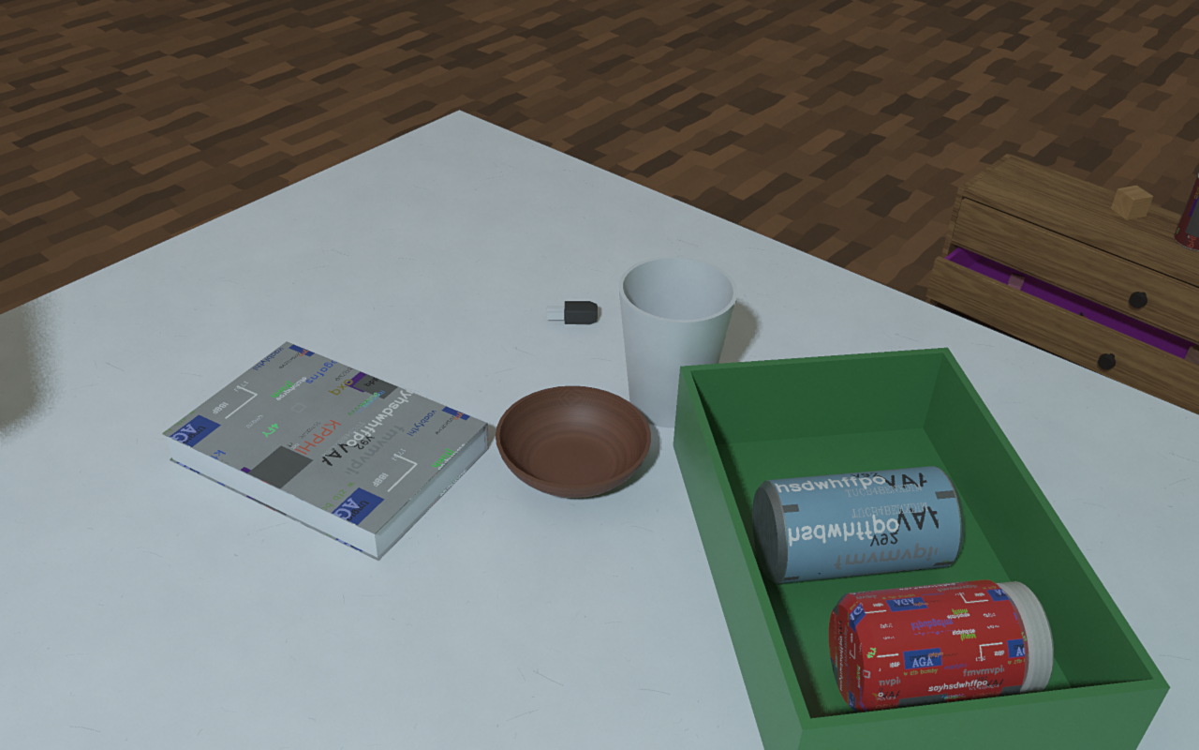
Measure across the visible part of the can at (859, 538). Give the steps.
True size ≈ 6.4 cm
Opposite edges: (853, 473), (863, 574)
Size in pixels = sqrt((863 - 853)^2 + (574 - 473)^2) = 101 px
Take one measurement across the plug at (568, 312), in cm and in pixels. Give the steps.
True size ≈ 4.2 cm
Opposite edges: (547, 312), (597, 312)
Size in pixels = 597 - 547 = 50 px
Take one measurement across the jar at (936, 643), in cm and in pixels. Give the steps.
True size ≈ 12.3 cm
Opposite edges: (829, 655), (1050, 631)
Size in pixels = sqrt((1050 - 829)^2 + (655 - 631)^2) = 222 px
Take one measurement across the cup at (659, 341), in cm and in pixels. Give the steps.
True size ≈ 7.2 cm
Opposite edges: (624, 341), (724, 341)
Size in pixels = 724 - 624 = 100 px
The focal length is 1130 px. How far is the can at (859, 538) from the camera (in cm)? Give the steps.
Distance = focal length * true size / size in pixels = 1130 * 6.4 / 101 = 71.6 cm
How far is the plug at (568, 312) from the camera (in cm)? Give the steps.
Distance = focal length * true size / size in pixels = 1130 * 4.2 / 50 = 94.9 cm
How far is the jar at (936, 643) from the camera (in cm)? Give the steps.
Distance = focal length * true size / size in pixels = 1130 * 12.3 / 222 = 62.6 cm
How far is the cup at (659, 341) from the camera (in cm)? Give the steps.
Distance = focal length * true size / size in pixels = 1130 * 7.2 / 100 = 81.4 cm
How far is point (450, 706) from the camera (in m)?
0.656
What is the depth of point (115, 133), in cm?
315.1
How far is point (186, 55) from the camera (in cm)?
359.0
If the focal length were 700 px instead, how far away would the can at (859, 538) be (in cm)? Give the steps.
Distance = focal length * true size / size in pixels = 700 * 6.4 / 101 = 44.4 cm
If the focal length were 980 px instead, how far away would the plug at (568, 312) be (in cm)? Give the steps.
Distance = focal length * true size / size in pixels = 980 * 4.2 / 50 = 82.3 cm
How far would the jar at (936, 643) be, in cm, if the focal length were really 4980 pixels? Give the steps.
Distance = focal length * true size / size in pixels = 4980 * 12.3 / 222 = 275.9 cm
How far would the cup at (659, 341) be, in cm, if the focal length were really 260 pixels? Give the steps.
Distance = focal length * true size / size in pixels = 260 * 7.2 / 100 = 18.7 cm
